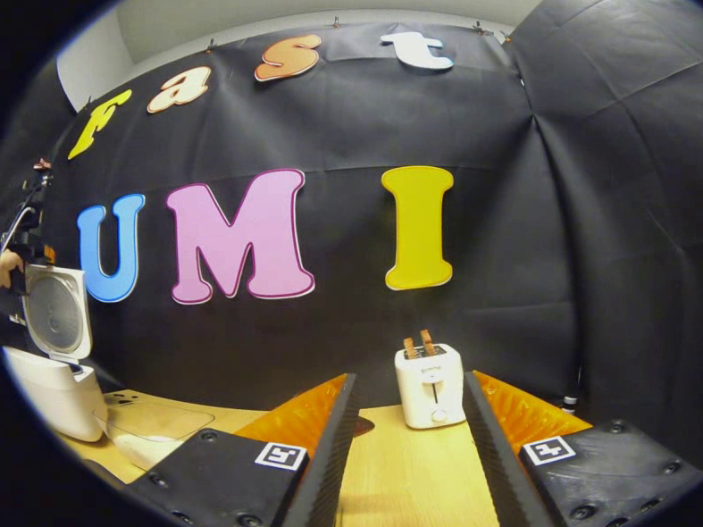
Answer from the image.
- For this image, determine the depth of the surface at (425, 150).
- about 60.1 centimetres
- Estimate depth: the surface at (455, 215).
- about 59.7 centimetres
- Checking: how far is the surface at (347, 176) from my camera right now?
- about 60.4 centimetres
